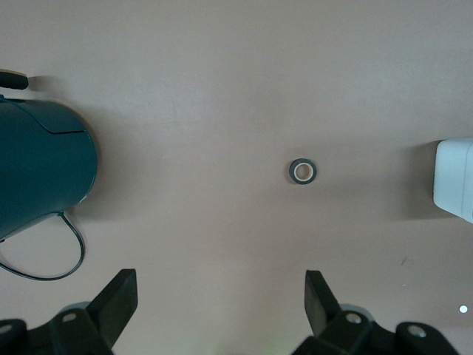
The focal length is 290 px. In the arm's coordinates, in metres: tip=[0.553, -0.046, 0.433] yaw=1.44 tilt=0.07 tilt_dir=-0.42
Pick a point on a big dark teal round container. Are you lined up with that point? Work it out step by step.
Big dark teal round container: at (37, 171)
Going straight down, the gripper lands at: (238, 177)
Error right in the picture ≈ -0.297 m
Error up in the picture ≈ 0.040 m
Picture right, in the arm's axes = (cos(yaw), sin(yaw)) = (cos(1.44), sin(1.44)) = (0.130, 0.991)
Picture up, in the arm's axes = (-sin(yaw), cos(yaw)) = (-0.991, 0.130)
Move = error right × picture right + error up × picture up = -0.297 × (0.130, 0.991) + 0.040 × (-0.991, 0.130) = (-0.078, -0.289) m
Goal = tip + move = (0.553, -0.046) + (-0.078, -0.289) = (0.475, -0.335) m
Distance to move = √((-0.078)² + (-0.289)²) = 0.299 m
Lined up (within 0.02 m)? 0.299 ≥ 0.02, so no
